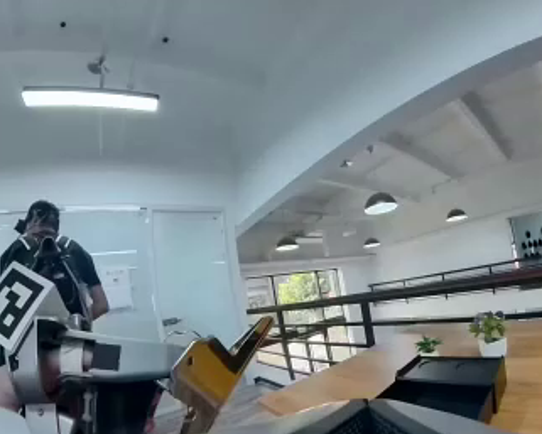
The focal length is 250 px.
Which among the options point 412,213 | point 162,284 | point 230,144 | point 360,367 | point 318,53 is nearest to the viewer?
point 360,367

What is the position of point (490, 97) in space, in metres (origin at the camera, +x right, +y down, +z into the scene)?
(3.253, -2.216, 3.088)

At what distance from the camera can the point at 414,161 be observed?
4953 mm

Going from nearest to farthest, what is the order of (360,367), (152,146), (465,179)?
1. (360,367)
2. (152,146)
3. (465,179)

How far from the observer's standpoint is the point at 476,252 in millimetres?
4608

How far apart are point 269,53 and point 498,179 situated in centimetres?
542.5

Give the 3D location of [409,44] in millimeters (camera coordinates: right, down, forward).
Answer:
(814, -1240, 1494)

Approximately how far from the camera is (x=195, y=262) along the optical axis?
3.429 m

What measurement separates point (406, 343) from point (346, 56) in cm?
227.5

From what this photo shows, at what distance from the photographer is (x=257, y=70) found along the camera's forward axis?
323.6 cm

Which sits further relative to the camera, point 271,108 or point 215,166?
point 215,166

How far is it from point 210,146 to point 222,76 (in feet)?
3.548

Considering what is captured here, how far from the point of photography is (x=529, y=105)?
9.569ft

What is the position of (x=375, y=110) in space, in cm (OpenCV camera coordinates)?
(67.3, -77.7, 169.5)

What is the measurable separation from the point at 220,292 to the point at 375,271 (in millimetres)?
5085

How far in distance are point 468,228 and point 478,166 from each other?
5.353 feet

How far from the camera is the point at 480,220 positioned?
15.270 feet

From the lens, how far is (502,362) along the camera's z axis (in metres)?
0.338

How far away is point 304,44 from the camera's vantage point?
2.690m

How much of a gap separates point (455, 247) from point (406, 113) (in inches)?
202.77

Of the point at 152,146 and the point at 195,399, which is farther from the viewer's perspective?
the point at 152,146

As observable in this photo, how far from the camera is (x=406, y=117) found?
1.605 meters
